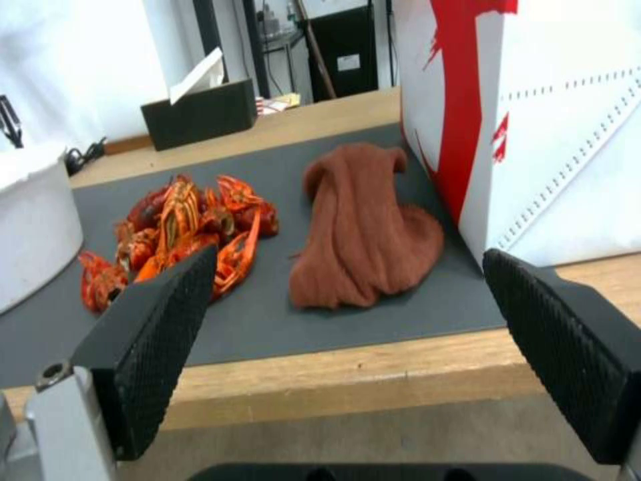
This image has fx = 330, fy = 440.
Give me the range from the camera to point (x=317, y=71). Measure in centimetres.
262.7

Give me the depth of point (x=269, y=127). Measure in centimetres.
72.2

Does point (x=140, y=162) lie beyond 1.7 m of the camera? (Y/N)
N.

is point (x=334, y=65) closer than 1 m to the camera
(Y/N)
N.

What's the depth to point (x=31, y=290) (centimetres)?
34.9

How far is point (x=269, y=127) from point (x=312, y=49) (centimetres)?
206.2

